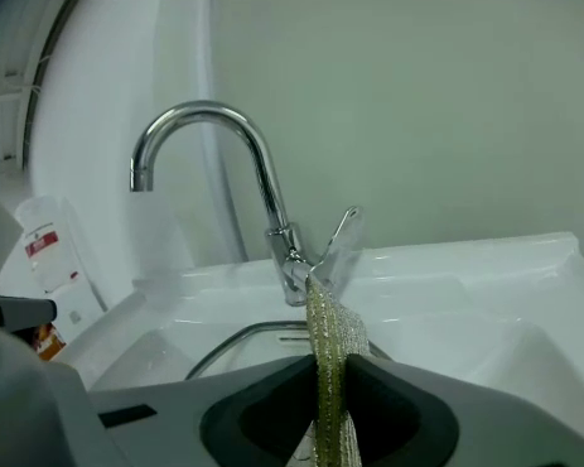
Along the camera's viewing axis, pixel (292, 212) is 45 centimeters out.
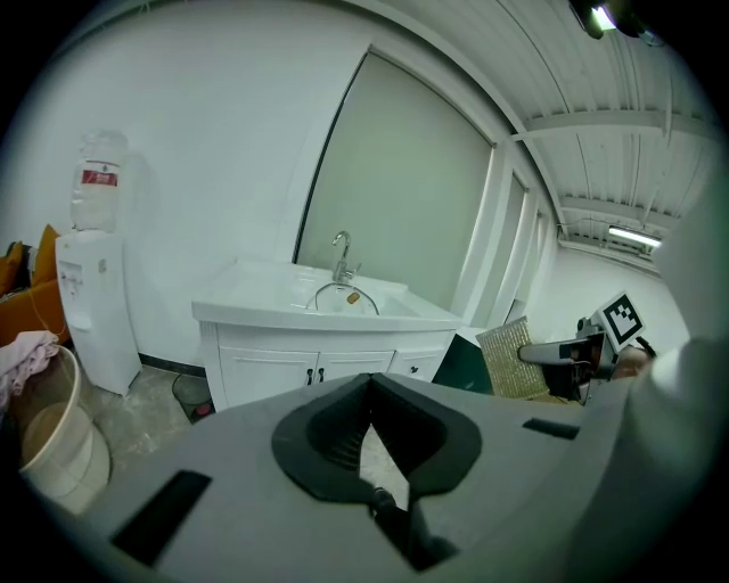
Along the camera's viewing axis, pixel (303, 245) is 98 centimeters out.
